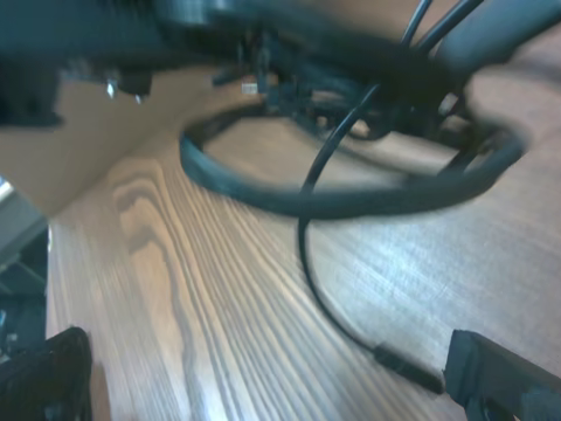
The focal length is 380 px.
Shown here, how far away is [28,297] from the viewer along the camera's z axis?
6.251ft

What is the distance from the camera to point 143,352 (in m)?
0.360

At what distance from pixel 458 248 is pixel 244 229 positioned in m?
0.212

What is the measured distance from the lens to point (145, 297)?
16.25 inches

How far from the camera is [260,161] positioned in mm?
477

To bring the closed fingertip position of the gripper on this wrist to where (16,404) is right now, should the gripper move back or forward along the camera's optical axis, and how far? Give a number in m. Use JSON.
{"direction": "back", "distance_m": 0.027}

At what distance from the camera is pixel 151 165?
646 mm

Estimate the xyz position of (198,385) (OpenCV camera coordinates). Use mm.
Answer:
(-66, 141, 303)

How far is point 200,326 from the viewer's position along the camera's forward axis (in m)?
0.344

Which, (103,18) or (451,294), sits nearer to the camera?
(103,18)

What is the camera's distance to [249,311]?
1.073 ft

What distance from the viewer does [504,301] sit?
233 mm

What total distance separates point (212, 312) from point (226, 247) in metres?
0.077

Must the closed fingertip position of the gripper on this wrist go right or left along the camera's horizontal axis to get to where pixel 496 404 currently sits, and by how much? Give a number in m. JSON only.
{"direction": "right", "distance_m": 0.047}

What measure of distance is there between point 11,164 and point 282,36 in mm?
726

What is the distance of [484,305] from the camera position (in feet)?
0.775

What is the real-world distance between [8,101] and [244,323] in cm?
24.2

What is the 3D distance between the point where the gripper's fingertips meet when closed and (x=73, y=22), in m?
0.107

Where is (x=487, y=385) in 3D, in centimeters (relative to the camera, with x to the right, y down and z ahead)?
(4.4, 3.7, 8.1)

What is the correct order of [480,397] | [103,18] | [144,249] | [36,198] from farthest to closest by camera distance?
[36,198] → [144,249] → [103,18] → [480,397]

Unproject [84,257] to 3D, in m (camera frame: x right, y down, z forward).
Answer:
(-0.287, 0.069, 0.549)

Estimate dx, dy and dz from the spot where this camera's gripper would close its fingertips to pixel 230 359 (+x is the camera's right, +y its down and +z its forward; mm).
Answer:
(-38, 86, 210)

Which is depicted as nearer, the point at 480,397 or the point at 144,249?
the point at 480,397

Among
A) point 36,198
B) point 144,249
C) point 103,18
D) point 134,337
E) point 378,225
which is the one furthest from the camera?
point 36,198

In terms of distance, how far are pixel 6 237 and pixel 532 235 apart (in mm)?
2197

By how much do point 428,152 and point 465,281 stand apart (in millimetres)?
137

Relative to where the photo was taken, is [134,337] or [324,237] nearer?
[324,237]
